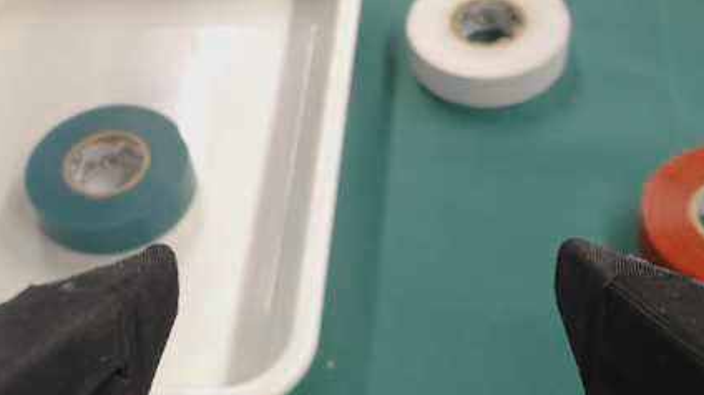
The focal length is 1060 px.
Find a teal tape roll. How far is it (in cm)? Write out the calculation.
Location: (110, 176)
Edge pixels: (37, 209), (187, 149)
Size in the image = √((187 − 37)² + (209 − 149)²) = 162 px
Real size ≈ 6.8 cm
Depth = focal length × real size ÷ size in the image = 1060 × 6.8 ÷ 162 = 44.5 cm
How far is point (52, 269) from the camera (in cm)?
44.9
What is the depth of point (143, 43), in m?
0.53
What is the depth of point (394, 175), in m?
0.47
